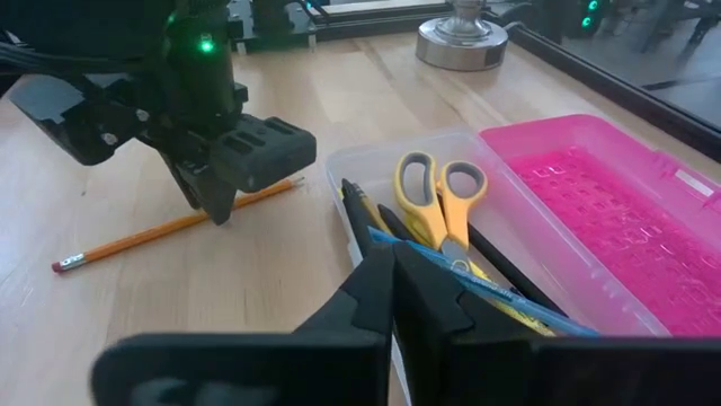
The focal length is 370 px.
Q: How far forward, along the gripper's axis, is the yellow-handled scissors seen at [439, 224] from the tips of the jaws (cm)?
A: Around 13.9 cm to go.
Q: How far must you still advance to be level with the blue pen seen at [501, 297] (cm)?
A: Close to 9.2 cm.
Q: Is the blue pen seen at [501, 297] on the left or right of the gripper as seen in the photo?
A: Pretty sure it's right.
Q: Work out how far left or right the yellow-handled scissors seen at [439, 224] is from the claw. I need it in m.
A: My estimate is 0.045 m to the right.
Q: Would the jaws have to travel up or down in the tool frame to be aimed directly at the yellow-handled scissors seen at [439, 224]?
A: You'd move down.
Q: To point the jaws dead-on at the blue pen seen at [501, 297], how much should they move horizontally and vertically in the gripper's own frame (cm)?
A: The gripper should go 7.5 cm to the right and 7.7 cm down.
